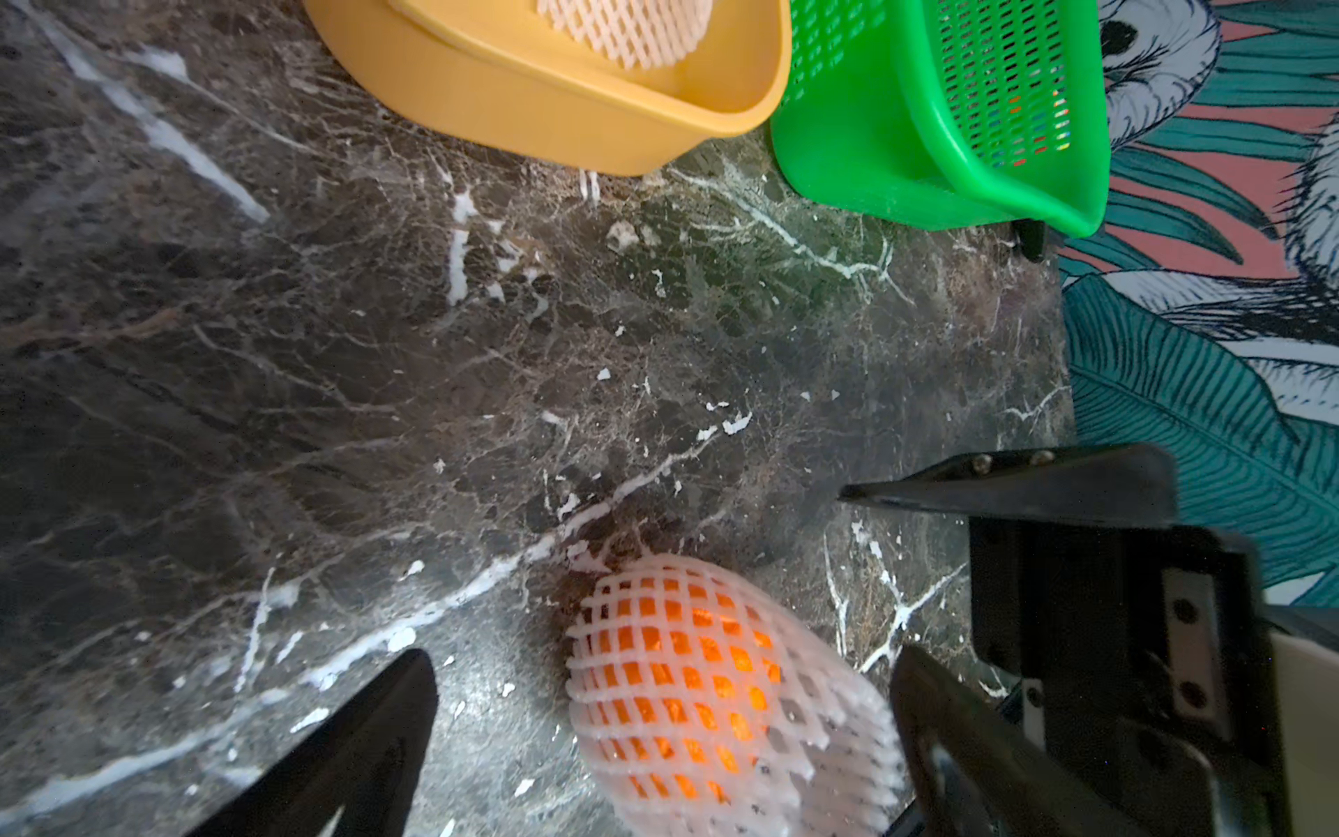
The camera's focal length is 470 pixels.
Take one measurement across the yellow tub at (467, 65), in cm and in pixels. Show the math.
Actual size ≈ 13.8 cm
Edge pixels: (365, 87), (784, 87)
Size in the image = 784 − 365 = 419 px
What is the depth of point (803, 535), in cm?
26.5
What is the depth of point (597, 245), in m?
0.200
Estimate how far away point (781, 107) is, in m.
0.248
